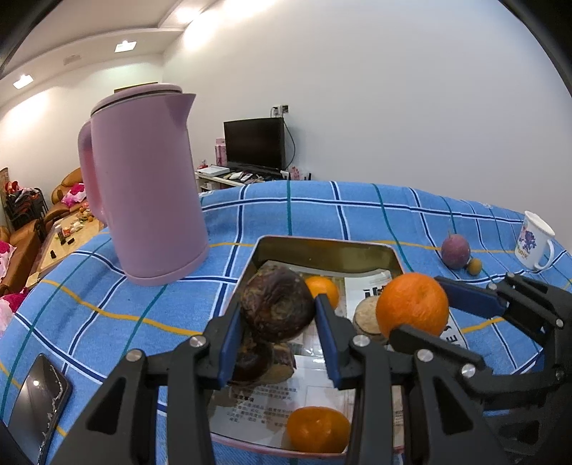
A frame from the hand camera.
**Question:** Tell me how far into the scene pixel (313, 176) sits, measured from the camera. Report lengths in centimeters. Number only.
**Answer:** 166.9

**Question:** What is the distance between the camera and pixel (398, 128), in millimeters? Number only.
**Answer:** 1071

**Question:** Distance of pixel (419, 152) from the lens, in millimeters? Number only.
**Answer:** 1041

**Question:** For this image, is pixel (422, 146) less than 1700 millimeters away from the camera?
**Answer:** yep

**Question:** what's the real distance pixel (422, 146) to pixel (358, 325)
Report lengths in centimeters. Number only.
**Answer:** 134.0

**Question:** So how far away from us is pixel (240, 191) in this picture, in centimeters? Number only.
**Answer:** 35.9

